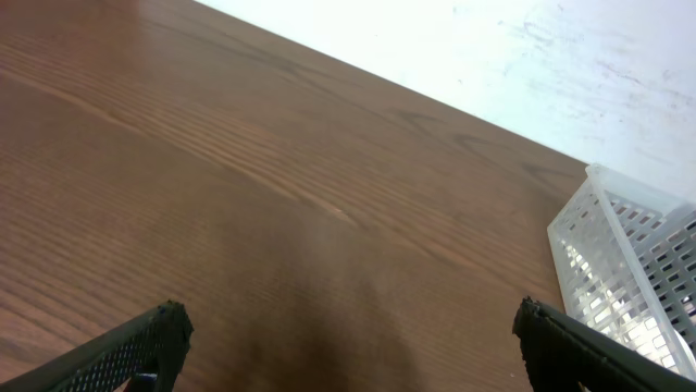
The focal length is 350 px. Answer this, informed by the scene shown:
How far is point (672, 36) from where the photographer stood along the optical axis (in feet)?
1.50

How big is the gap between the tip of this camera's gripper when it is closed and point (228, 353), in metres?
0.15

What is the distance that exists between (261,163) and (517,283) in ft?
0.89

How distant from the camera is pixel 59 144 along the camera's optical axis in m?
0.30

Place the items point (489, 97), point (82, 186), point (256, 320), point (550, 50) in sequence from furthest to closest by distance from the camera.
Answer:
point (489, 97) → point (550, 50) → point (82, 186) → point (256, 320)

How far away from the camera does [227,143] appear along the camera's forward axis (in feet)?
1.18

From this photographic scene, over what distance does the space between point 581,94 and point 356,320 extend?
1.645 ft

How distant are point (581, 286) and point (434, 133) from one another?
271 millimetres

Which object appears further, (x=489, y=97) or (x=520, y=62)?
(x=489, y=97)

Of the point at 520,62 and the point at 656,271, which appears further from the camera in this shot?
the point at 520,62

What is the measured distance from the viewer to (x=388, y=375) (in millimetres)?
235

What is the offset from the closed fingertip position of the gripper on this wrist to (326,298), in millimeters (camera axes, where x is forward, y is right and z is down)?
(168, -16, 42)

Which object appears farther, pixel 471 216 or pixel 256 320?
pixel 471 216

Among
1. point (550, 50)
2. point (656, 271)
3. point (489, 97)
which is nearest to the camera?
point (656, 271)

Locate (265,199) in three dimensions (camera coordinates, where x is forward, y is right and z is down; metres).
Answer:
(0.318, -0.075, 0.003)

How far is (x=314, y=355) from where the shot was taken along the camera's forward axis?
230 mm

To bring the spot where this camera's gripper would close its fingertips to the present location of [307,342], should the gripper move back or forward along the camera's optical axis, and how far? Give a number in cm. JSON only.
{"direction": "forward", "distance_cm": 14.0}

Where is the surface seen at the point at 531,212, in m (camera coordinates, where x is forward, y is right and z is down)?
(0.429, 0.222, 0.019)

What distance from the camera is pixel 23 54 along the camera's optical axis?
14.47 inches

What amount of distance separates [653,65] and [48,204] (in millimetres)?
702

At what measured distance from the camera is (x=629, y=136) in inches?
21.45

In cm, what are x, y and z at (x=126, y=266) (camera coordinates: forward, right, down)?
(23.7, -15.1, 4.7)

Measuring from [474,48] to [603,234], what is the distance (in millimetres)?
342

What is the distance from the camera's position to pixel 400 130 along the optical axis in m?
0.48

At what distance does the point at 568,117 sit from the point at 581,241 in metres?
0.30

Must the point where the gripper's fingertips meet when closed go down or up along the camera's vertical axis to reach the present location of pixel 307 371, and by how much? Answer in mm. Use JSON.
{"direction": "down", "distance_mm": 77}

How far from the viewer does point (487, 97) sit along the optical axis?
1.862ft
